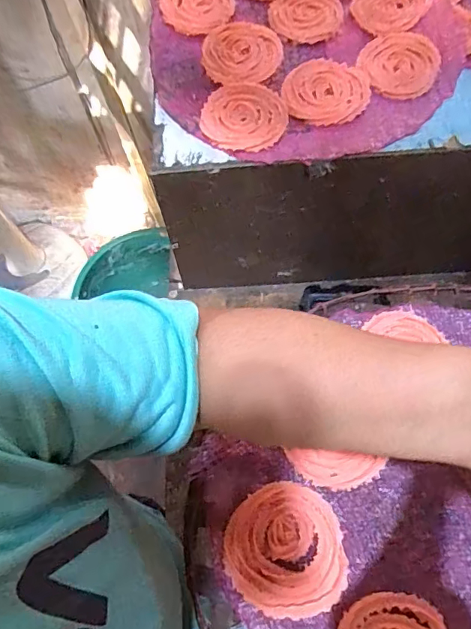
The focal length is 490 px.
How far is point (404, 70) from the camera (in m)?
0.503
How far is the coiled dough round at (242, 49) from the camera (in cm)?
52.0
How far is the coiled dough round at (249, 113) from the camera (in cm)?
48.6
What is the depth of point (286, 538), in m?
0.335
